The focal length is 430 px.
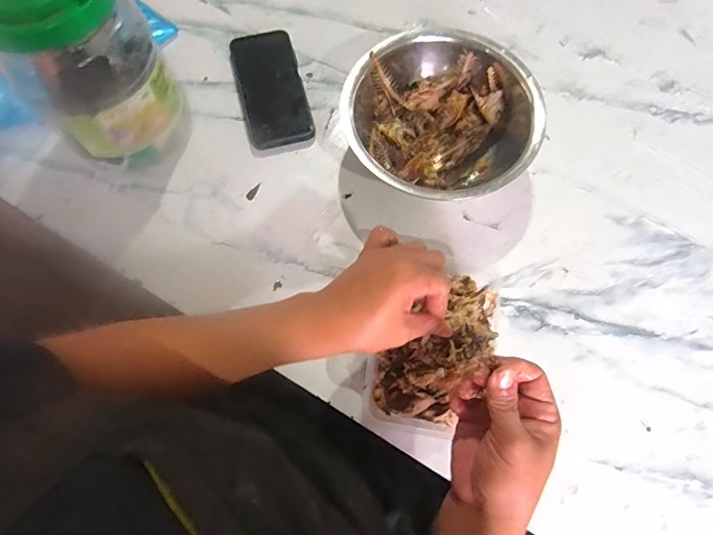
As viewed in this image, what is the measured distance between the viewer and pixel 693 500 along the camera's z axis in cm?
41.6

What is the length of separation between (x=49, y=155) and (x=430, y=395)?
51.5cm

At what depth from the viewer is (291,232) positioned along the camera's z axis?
495mm

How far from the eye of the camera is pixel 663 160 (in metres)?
0.53

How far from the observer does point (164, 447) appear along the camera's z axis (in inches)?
8.28

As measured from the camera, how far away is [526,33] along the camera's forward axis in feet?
1.95

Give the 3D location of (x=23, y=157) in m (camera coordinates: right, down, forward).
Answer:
(-0.405, -0.133, 0.528)

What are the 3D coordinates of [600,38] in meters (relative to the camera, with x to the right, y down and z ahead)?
(0.334, -0.312, 0.592)

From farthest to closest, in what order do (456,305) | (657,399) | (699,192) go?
(699,192)
(657,399)
(456,305)

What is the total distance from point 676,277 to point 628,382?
138 mm

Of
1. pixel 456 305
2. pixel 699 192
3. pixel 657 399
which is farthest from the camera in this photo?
pixel 699 192

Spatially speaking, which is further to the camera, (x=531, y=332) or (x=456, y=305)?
(x=531, y=332)

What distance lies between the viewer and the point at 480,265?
486mm

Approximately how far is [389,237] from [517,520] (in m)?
0.23

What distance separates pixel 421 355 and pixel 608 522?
0.24 m

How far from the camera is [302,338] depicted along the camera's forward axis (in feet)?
1.08

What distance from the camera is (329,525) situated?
243 millimetres

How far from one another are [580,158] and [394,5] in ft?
1.08

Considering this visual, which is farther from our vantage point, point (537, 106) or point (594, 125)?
point (594, 125)

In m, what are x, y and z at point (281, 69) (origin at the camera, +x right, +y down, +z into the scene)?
(-0.096, -0.254, 0.557)

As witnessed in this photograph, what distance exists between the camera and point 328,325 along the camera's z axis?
1.080ft

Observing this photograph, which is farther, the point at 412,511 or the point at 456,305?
the point at 412,511

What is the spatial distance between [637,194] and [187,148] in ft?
1.77
